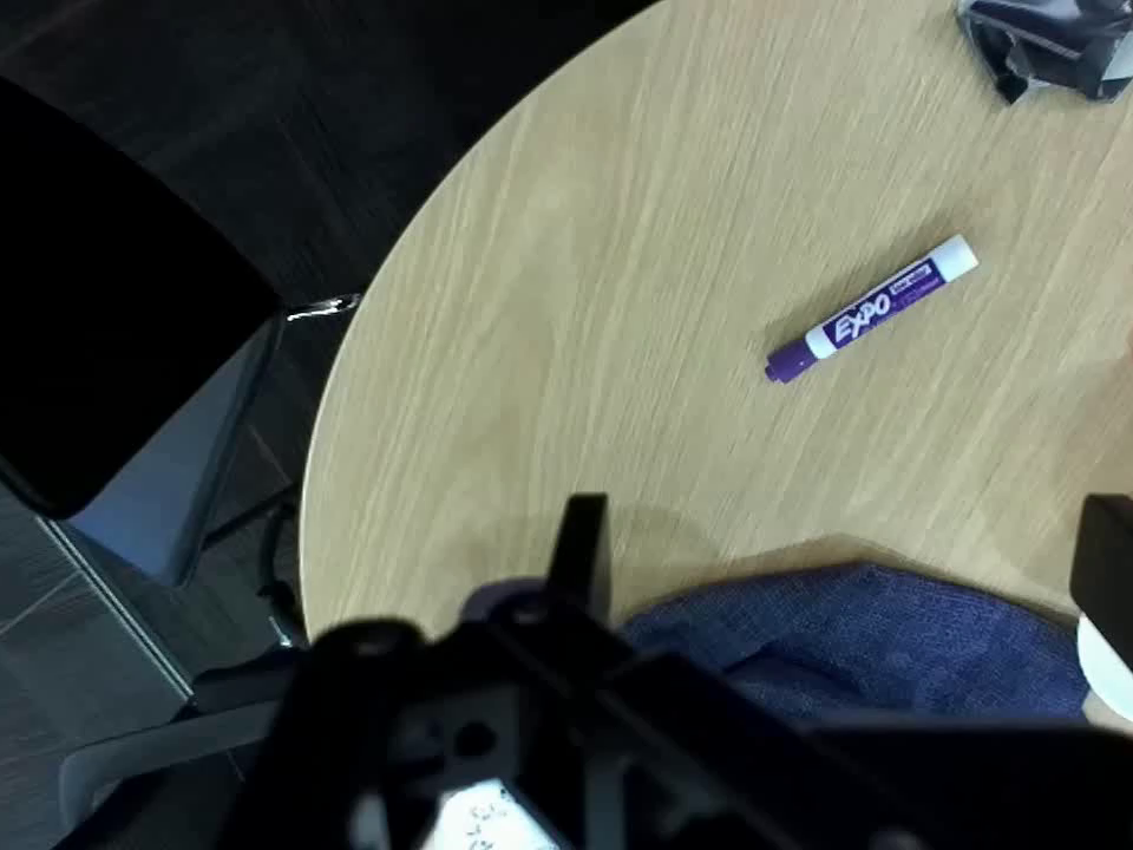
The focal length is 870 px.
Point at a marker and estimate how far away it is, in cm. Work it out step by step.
Pixel: (950, 261)
Endpoints: (766, 374), (971, 248)
Size in the image = √((971 − 766)² + (374 − 248)²) = 241 px
True size ≈ 12.1 cm
Depth = focal length × true size ÷ size in the image = 870 × 12.1 ÷ 241 = 43.7 cm
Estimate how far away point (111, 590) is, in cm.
154.8
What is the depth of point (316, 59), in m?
1.17
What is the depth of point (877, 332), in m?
0.46
